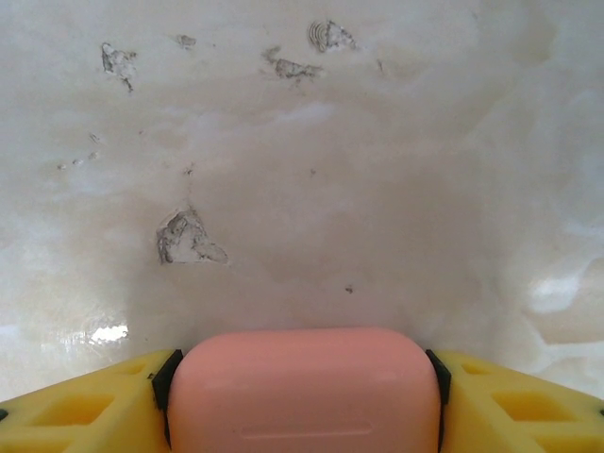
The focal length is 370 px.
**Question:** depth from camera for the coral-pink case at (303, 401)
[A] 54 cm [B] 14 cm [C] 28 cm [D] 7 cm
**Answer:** [D] 7 cm

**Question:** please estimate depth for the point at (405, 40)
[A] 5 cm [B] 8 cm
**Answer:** [B] 8 cm

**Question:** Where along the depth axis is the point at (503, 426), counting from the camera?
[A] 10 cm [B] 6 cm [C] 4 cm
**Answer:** [B] 6 cm

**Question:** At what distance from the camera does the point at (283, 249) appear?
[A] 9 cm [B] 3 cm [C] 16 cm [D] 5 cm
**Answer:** [A] 9 cm

